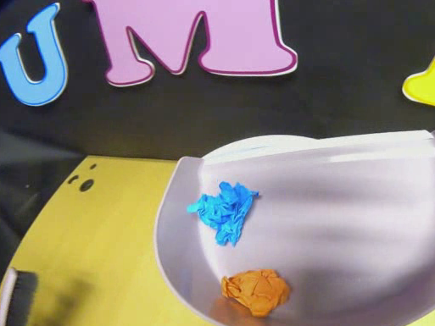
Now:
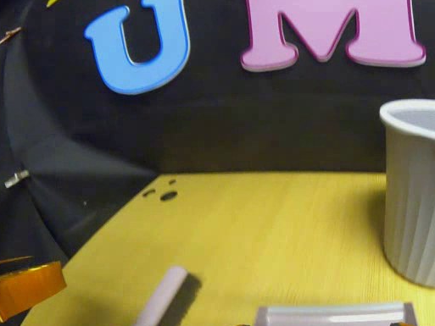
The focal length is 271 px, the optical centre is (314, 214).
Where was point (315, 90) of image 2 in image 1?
[180, 102]
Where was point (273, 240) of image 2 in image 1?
[146, 257]
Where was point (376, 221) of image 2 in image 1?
hidden
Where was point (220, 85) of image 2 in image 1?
[102, 95]
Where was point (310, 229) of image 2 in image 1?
hidden
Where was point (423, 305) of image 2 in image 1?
out of view
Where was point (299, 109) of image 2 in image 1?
[170, 121]
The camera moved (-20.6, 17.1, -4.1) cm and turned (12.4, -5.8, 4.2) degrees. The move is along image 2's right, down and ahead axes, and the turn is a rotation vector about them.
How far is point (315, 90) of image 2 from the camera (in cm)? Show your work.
Same point in image 1: (180, 102)
Lens distortion: too large to triangulate
Depth by eye ≈ 49.4 cm
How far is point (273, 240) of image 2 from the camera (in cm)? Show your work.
Same point in image 1: (146, 257)
Lens distortion: too large to triangulate
Depth by eye ≈ 51.6 cm
